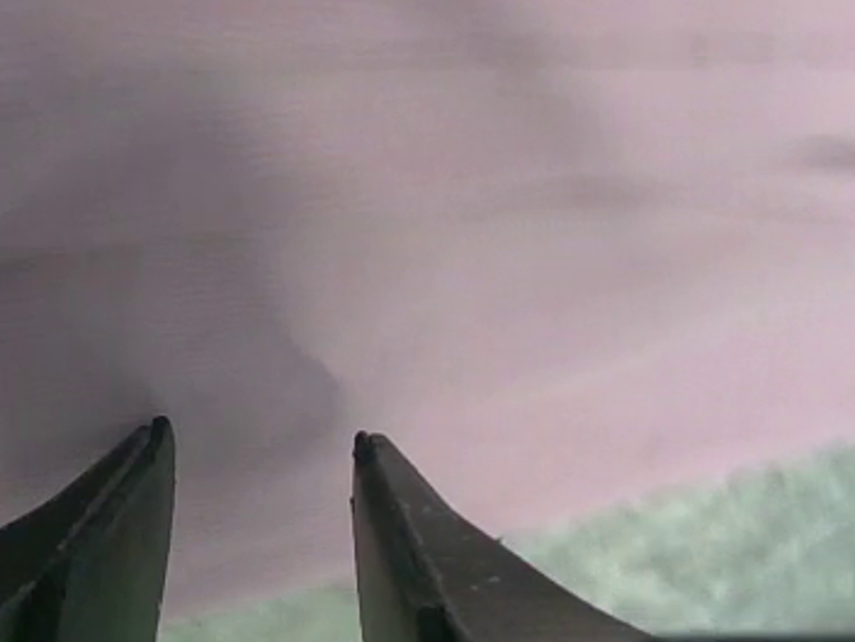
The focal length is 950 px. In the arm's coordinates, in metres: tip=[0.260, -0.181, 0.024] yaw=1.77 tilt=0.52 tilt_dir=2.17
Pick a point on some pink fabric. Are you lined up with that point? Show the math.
Pink fabric: at (574, 120)
Spot straight below the gripper: (223, 393)
Offset right in the picture ~ 0.063 m
Offset up in the picture ~ 0.037 m
Picture right, in the arm's axes = (cos(yaw), sin(yaw)) = (cos(1.77), sin(1.77)) = (-0.198, 0.980)
Picture up, in the arm's axes = (-sin(yaw), cos(yaw)) = (-0.980, -0.198)
Move = offset right * picture right + offset up * picture up = 0.063 * (-0.198, 0.980) + 0.037 * (-0.980, -0.198) = (-0.049, 0.054) m
Target = tip + move = (0.260, -0.181) + (-0.049, 0.054) = (0.211, -0.127) m
Distance to move = sqrt((-0.049)**2 + 0.054**2) = 0.073 m
Lined up (within 0.02 m)? 0.073 >= 0.02, so no
